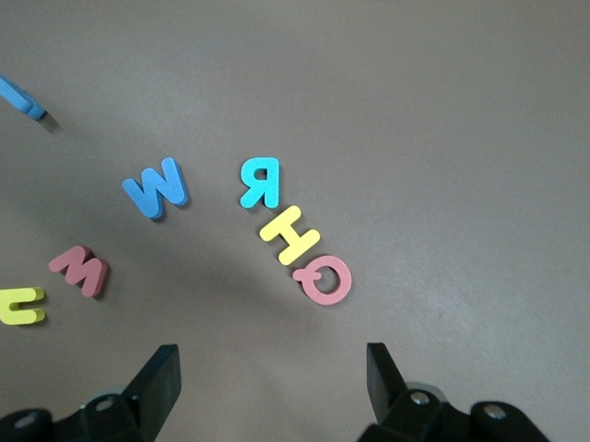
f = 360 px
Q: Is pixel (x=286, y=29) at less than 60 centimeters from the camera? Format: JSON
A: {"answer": true}
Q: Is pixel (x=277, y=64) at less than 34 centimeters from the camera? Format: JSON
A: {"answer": true}
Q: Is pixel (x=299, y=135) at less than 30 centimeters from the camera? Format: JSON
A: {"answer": true}
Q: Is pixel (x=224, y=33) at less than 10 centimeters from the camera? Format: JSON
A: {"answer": false}
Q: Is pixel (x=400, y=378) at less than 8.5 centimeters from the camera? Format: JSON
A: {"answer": false}
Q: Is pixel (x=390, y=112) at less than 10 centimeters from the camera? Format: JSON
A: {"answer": false}
